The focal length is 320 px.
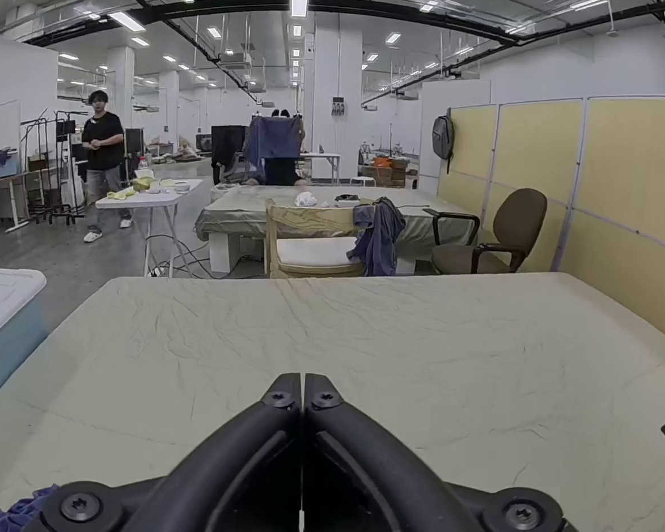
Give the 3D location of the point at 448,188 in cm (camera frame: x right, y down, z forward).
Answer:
(124.6, -80.2, 322.9)

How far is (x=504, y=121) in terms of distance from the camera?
7.231 feet

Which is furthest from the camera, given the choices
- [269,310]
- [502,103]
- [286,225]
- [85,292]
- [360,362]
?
[502,103]

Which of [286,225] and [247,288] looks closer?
[247,288]

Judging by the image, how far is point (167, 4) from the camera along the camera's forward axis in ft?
13.516

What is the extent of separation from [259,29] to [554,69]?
663.9cm

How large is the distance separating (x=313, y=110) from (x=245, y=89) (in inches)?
77.83

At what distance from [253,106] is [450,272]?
22.133ft

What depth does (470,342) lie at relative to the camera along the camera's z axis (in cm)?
82.7

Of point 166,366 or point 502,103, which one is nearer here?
point 166,366

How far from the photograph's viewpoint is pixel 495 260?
168.7 cm

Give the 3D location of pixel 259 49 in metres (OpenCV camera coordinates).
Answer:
(-1.656, -5.114, 6.335)

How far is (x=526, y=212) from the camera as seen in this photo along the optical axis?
5.035 ft

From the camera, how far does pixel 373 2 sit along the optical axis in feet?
15.190

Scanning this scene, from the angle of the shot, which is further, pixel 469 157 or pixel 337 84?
pixel 337 84

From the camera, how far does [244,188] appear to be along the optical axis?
283.2cm

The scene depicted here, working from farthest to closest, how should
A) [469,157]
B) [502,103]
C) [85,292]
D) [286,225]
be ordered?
[469,157] > [502,103] > [85,292] > [286,225]

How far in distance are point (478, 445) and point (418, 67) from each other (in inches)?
336.00

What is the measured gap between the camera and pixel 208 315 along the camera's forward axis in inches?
34.56

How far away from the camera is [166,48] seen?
18.831 feet

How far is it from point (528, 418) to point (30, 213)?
5526 mm

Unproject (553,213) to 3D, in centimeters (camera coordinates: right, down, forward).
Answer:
(141.9, -29.6, 174.3)

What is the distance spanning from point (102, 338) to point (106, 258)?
219.3 centimetres
